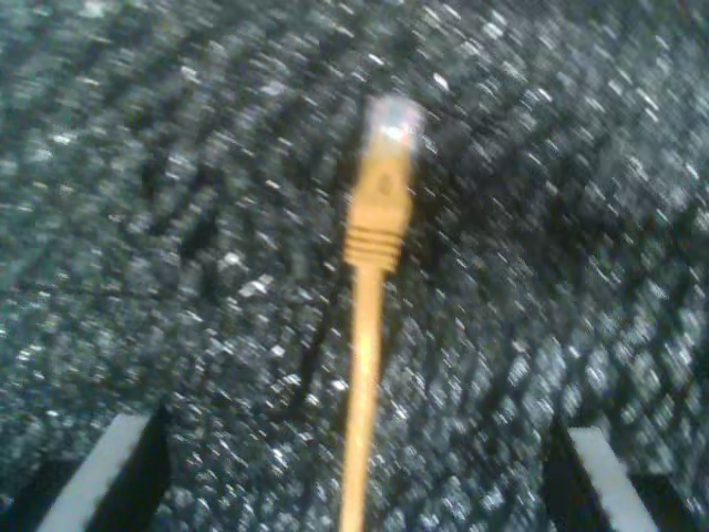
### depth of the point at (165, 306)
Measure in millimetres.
Its depth is about 171 millimetres.

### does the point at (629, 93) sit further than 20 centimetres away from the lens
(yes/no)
no

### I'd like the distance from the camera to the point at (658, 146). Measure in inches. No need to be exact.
Depth: 6 inches.

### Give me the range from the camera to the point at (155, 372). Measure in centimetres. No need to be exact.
I'd estimate 18 centimetres.

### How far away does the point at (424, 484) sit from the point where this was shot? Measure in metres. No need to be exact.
Maybe 0.19 metres.

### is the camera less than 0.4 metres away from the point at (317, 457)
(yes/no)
yes

